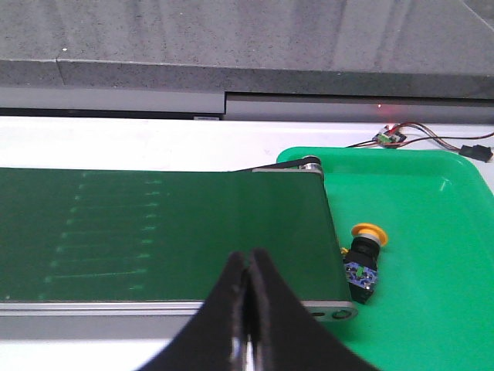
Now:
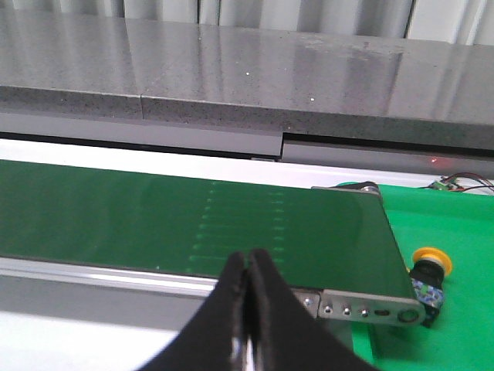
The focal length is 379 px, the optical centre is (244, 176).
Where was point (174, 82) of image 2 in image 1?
[95, 33]
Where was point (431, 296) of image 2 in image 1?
[366, 278]
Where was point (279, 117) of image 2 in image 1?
[218, 76]
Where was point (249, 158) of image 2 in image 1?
[192, 118]
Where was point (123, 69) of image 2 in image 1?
[33, 17]
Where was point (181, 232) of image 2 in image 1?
[114, 246]
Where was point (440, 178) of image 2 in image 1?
[384, 128]
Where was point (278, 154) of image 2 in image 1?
[222, 111]
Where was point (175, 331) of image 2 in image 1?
[123, 338]
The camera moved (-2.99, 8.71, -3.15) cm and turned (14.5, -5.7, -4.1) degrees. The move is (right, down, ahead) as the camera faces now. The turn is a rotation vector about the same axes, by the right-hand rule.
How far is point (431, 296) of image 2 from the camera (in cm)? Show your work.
Match in image 1: (366, 278)
Lens distortion: small
Corrected for the turn = (366, 278) rotated by (-14.5, 5.7, 4.1) degrees = (414, 410)
Parallax in y = 410 - 296 = 114 px
Pixels from centre = 410 - 176 = 234 px
Depth = (focal length * move down - pixels from centre * move ahead) / parallax = (379 * 8.71 - 234 * (-3.15)) / 114 = (3301.09 - (-737.1)) / 114 = 4038.19 / 114 = 35.4 cm
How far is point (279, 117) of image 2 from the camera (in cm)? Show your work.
Match in image 1: (218, 76)
Lens distortion: small
Corrected for the turn = (218, 76) rotated by (-14.5, 5.7, 4.1) degrees = (260, 174)
Parallax in y = 174 - 117 = 57 px
Pixels from centre = 174 - 176 = -2 px
Depth = (focal length * move down - pixels from centre * move ahead) / parallax = (379 * 8.71 - (-2) * (-3.15)) / 57 = (3301.09 - 6.3) / 57 = 3294.79 / 57 = 57.8 cm
